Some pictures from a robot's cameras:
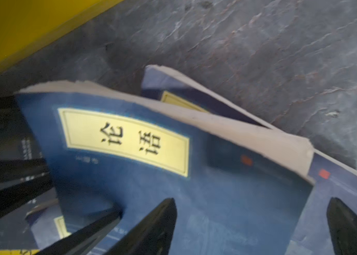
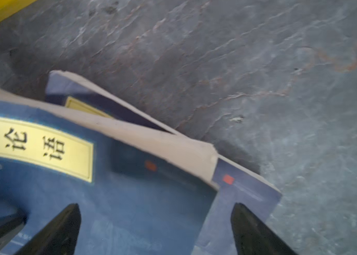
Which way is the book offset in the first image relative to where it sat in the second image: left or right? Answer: right
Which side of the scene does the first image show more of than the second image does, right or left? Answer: left
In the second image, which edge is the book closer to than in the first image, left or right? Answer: left
